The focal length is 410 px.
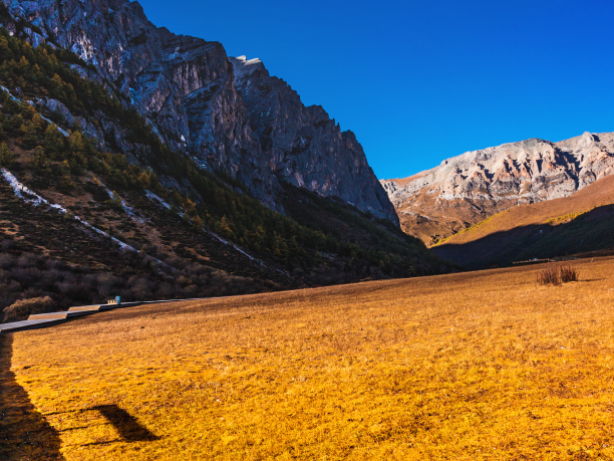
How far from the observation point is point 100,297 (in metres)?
37.8

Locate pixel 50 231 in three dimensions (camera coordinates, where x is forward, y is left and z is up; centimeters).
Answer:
(4778, 3176, -25)

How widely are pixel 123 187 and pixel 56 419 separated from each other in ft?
231

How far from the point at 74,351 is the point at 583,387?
1441 cm

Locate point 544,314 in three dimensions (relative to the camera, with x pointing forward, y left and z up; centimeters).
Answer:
(1470, -799, -297)

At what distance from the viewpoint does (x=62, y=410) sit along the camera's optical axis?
300 inches

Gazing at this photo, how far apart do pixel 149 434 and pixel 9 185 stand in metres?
61.7

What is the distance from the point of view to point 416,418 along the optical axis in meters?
6.63

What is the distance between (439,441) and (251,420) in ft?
10.2

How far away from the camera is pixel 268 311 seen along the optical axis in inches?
867

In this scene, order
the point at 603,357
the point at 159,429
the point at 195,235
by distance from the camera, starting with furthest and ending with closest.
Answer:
the point at 195,235, the point at 603,357, the point at 159,429

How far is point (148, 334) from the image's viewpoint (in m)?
16.3

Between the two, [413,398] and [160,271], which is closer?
[413,398]

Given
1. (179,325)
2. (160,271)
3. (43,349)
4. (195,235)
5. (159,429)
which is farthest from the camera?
(195,235)

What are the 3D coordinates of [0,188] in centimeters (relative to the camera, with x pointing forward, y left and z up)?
(5205, 4149, 553)

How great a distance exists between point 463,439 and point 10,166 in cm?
7053

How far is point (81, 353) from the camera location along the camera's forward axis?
1308 centimetres

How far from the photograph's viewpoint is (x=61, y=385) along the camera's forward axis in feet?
30.6

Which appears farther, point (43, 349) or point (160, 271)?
point (160, 271)

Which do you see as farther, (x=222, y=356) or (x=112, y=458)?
(x=222, y=356)

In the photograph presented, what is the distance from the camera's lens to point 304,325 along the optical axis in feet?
53.8

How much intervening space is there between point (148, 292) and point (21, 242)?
15.1m

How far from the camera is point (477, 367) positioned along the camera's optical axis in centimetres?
914
